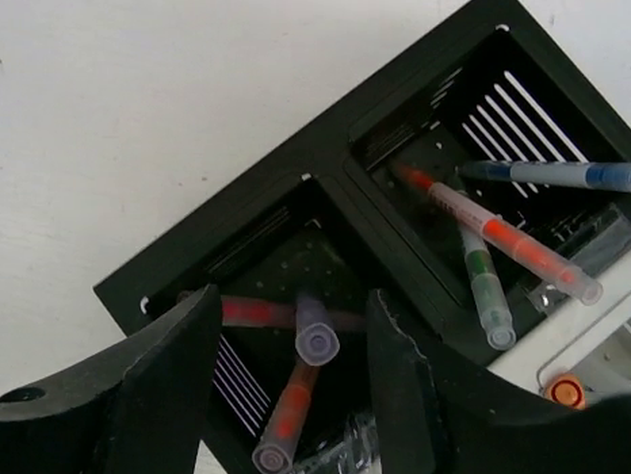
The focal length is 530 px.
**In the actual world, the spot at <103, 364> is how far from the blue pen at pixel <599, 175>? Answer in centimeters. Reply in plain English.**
Between the spot at <103, 364> and the blue pen at pixel <599, 175>, the distance is 17.7 centimeters.

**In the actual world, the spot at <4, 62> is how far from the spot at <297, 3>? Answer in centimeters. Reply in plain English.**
Between the spot at <4, 62> and the spot at <297, 3>, the distance is 18.9 centimeters.

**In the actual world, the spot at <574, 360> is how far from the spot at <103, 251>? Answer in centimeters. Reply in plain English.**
Between the spot at <574, 360> and the spot at <103, 251>, the distance is 25.8 centimeters.

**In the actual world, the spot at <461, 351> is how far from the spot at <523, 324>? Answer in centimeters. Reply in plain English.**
Between the spot at <461, 351> and the spot at <523, 324>, the distance is 2.4 centimeters.

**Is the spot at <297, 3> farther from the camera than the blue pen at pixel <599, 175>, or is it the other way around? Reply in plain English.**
Measured from the camera, the farther of the spot at <297, 3> and the blue pen at pixel <599, 175> is the spot at <297, 3>.

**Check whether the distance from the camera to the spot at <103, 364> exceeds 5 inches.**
No.

